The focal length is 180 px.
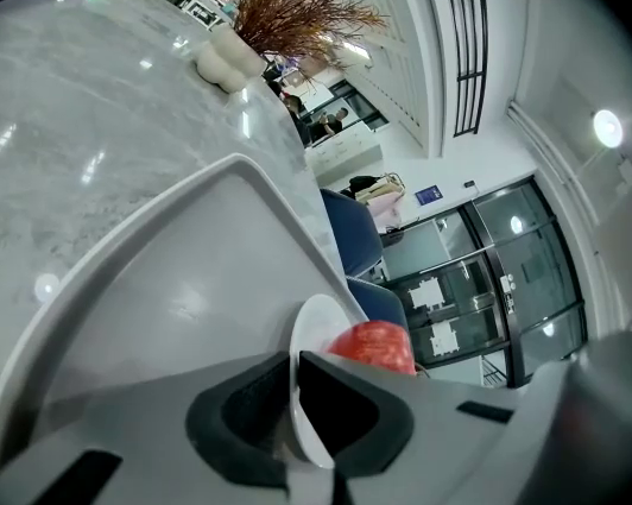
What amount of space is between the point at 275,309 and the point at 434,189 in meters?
3.775

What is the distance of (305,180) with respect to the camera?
41.7cm

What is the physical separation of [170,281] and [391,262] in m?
3.613

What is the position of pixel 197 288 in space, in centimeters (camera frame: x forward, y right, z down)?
(8.9, -6.8, 2.0)

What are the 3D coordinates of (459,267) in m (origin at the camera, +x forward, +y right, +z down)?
(2.775, 2.532, 0.230)

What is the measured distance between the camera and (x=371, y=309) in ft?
1.792

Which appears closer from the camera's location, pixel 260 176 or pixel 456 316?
pixel 260 176

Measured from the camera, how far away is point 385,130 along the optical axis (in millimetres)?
3669

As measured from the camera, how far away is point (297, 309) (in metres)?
0.162

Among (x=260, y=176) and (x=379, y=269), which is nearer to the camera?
(x=260, y=176)

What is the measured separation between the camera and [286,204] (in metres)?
0.191

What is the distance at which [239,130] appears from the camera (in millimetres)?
226

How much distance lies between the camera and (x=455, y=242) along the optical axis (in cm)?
289.0

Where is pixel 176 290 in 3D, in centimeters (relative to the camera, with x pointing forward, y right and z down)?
(7.7, -7.4, 1.9)

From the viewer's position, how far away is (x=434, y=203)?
2.925m

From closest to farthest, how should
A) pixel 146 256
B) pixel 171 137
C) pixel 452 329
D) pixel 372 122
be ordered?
1. pixel 146 256
2. pixel 171 137
3. pixel 452 329
4. pixel 372 122

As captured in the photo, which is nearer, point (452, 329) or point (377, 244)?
point (377, 244)

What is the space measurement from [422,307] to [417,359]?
3.071ft

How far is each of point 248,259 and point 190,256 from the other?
0.049 m

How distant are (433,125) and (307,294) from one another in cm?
368.7

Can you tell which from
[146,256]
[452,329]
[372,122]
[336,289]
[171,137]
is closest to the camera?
[146,256]

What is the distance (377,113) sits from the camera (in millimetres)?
4230

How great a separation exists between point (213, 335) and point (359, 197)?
3.190 m
